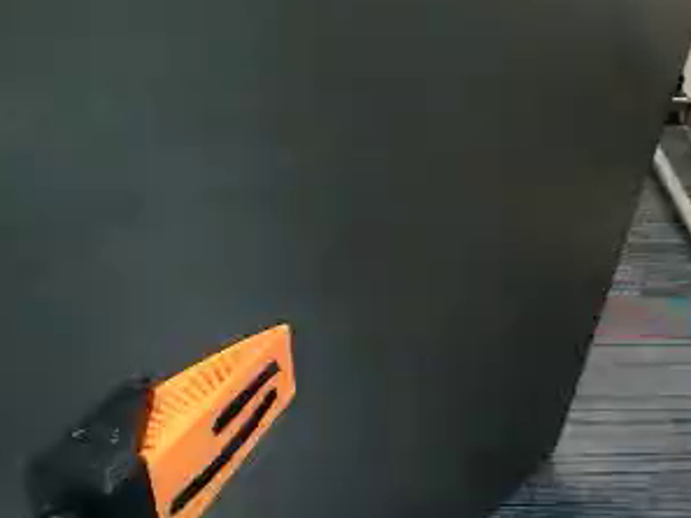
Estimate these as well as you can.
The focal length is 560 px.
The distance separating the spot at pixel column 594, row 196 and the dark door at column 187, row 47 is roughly 444 millimetres.
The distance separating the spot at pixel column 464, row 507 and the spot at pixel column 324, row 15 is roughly 822 millimetres.
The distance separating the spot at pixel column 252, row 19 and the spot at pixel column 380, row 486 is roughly 563 millimetres.
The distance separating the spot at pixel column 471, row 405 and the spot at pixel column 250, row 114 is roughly 505 millimetres.
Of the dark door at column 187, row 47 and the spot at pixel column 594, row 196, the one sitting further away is the spot at pixel column 594, row 196.
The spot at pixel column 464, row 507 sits 900 millimetres from the camera.
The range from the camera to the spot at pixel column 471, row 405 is 699 millimetres.
